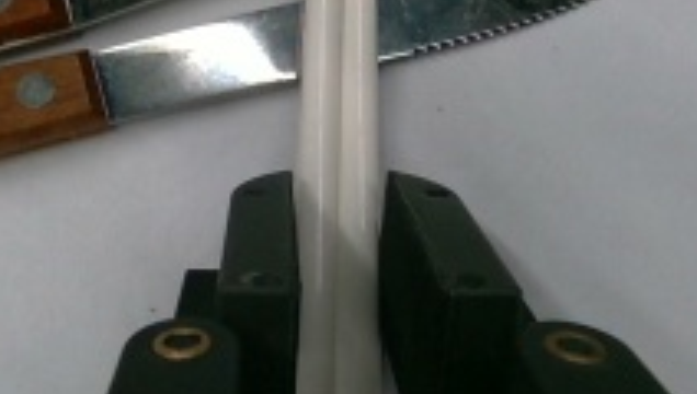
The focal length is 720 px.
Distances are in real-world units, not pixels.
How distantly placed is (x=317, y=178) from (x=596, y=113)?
5.6 cm

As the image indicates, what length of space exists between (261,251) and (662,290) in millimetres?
69

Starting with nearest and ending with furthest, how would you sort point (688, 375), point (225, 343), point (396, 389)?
point (225, 343), point (396, 389), point (688, 375)

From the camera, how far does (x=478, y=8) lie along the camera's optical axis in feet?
0.412

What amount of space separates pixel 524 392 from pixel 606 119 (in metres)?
0.070

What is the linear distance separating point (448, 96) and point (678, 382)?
2.16 inches

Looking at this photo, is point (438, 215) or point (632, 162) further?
point (632, 162)

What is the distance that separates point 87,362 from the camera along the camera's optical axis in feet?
0.332

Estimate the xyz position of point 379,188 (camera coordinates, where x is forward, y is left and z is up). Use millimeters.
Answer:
(95, -4, 1)

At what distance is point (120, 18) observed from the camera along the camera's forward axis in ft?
0.390

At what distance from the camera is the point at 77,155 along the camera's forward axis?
0.111 metres

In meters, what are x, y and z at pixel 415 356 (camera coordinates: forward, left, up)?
(0.077, -0.007, -0.017)

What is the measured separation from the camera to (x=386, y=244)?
89mm

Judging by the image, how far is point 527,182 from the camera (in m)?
0.118

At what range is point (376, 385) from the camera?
0.085 meters

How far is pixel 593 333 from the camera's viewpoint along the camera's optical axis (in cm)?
7.1

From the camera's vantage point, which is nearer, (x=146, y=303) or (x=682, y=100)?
(x=146, y=303)
